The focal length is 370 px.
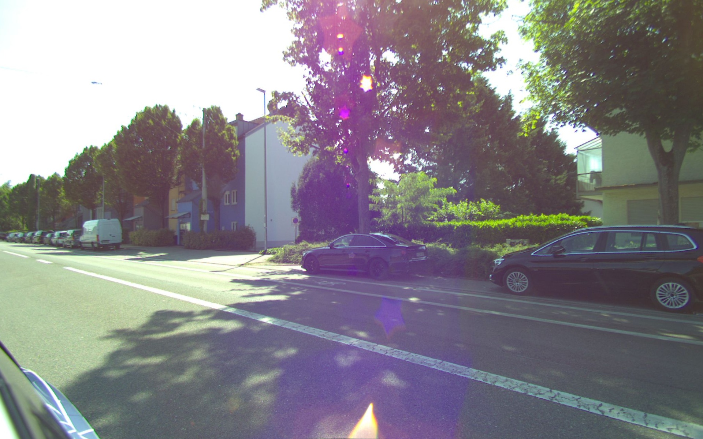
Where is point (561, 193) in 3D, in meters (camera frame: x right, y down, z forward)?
(25.34, -2.81, 43.00)

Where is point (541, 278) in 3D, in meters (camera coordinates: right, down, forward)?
(4.49, 1.34, 8.39)

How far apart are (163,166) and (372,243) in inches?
1083

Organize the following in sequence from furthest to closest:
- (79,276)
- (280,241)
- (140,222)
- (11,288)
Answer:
1. (140,222)
2. (280,241)
3. (79,276)
4. (11,288)

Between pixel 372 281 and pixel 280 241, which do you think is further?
pixel 280 241

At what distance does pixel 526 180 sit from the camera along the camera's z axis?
43460mm

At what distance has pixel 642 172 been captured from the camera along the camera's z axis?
15.6m

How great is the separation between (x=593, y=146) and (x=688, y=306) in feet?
47.7

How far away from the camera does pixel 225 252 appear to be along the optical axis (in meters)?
27.6

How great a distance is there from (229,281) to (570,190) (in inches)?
1833

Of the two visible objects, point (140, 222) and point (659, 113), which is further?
point (140, 222)

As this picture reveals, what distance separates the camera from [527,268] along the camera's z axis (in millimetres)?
8525

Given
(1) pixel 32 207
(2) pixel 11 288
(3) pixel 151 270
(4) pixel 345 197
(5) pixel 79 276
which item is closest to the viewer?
(2) pixel 11 288

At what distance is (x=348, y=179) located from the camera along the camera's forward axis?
21.6 metres

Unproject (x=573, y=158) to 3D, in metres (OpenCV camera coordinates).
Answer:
(26.46, -6.81, 42.59)

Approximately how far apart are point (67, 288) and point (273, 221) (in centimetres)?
2329

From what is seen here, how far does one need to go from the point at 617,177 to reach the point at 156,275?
19242mm

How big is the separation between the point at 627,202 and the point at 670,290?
11302 mm

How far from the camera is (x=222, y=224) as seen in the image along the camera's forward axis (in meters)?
33.0

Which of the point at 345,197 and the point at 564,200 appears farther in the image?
the point at 564,200

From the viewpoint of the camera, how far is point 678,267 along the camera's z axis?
6.71 metres

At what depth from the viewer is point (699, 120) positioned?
8690mm

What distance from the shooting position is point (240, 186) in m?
31.1
